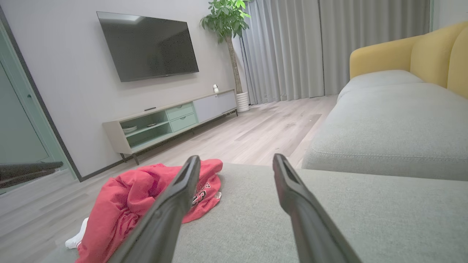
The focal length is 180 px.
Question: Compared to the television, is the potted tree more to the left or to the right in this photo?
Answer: right

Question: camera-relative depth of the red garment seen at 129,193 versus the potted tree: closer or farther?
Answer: closer

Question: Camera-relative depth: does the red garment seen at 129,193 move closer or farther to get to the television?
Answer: farther

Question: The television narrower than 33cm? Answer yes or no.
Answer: no

